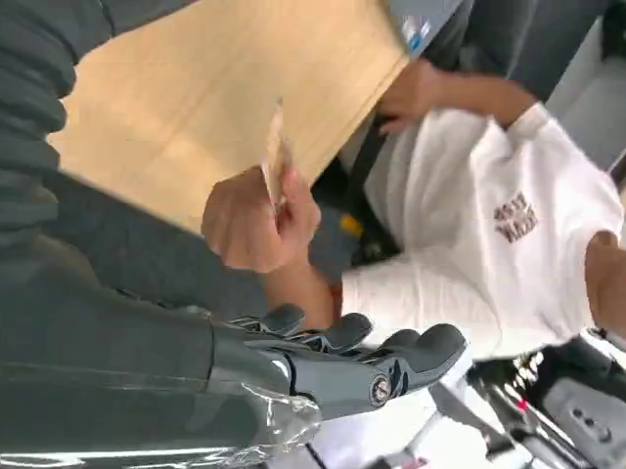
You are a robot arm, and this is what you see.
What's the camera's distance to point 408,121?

0.728 meters

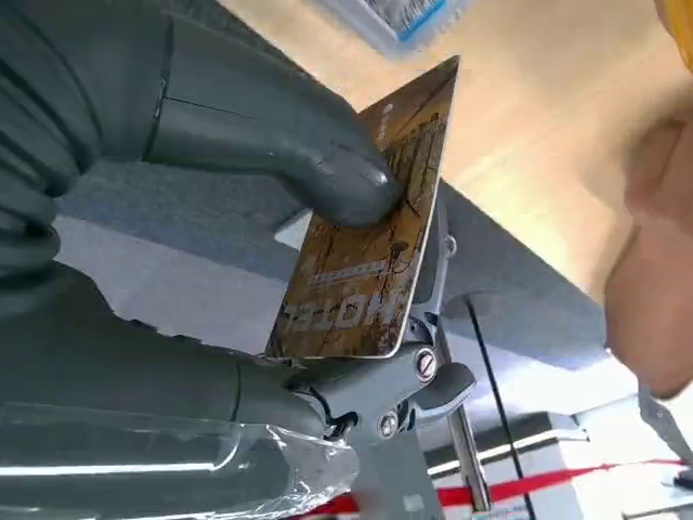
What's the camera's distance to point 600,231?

0.369 meters

